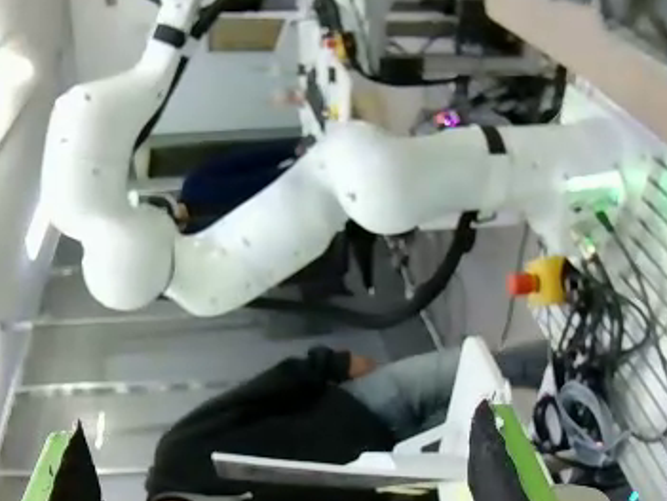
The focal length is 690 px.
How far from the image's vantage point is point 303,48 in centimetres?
301.4

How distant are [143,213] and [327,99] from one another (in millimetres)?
1938

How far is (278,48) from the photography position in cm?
324.0

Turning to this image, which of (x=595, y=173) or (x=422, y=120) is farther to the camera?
(x=422, y=120)

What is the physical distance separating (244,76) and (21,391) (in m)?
2.42

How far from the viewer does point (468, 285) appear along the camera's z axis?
11.054ft

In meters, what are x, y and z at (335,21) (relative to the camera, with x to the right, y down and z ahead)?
(0.019, -0.865, 2.545)

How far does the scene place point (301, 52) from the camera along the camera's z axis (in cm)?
302.9

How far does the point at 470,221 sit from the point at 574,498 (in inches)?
30.94

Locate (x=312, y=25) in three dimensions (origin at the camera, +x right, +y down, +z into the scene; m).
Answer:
(-0.074, -0.931, 2.786)

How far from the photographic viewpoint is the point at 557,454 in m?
1.04

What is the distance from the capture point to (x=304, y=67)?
2993 millimetres

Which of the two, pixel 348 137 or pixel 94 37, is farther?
pixel 94 37

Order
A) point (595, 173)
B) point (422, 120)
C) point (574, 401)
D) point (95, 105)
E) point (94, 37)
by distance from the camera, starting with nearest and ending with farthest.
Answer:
point (95, 105) → point (595, 173) → point (574, 401) → point (422, 120) → point (94, 37)

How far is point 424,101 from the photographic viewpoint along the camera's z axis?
2.71 metres

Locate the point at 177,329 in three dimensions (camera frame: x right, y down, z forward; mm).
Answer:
(-857, 439, 3772)

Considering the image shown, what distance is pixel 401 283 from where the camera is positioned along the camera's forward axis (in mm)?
4537

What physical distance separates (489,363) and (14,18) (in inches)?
139.24

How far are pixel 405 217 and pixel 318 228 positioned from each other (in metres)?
0.12

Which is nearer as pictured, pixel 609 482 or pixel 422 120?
pixel 609 482

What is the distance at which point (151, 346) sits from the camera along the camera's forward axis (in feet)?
11.92

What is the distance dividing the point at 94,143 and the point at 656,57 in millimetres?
625

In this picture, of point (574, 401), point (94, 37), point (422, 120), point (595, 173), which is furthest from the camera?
point (94, 37)
